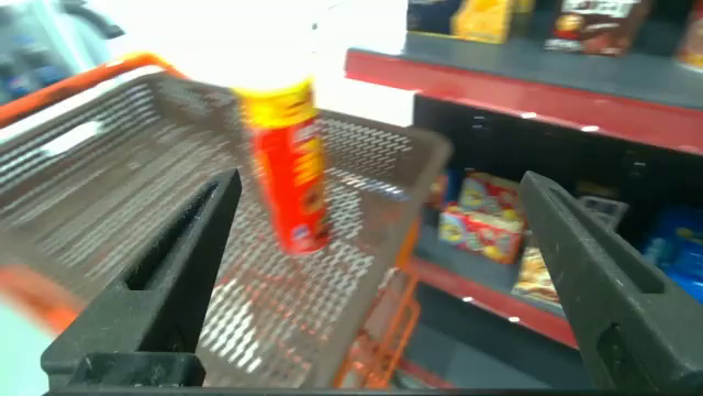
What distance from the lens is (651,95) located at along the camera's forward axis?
40.3 cm

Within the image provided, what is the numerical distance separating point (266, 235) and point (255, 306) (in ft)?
0.298

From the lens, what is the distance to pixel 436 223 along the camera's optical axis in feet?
2.625

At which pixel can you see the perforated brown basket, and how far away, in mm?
[110,143], 551 mm

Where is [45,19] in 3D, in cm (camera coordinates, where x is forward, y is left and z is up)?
(125.0, 106.0, 63.8)

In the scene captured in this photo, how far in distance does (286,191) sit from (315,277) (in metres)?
0.115

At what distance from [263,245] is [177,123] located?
0.301 meters

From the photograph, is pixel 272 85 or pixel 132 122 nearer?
pixel 272 85

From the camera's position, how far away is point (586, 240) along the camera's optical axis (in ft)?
0.313

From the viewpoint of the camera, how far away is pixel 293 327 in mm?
370

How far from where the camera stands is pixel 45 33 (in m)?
1.261

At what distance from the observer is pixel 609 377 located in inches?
3.33

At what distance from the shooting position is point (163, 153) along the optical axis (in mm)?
553

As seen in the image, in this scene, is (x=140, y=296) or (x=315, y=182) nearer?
(x=140, y=296)

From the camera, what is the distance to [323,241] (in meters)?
0.423

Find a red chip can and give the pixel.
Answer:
[290, 164]

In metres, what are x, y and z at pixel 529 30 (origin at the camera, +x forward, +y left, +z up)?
(0.506, -0.255, 0.244)

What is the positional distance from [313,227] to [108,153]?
378 millimetres

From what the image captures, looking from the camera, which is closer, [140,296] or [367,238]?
[140,296]
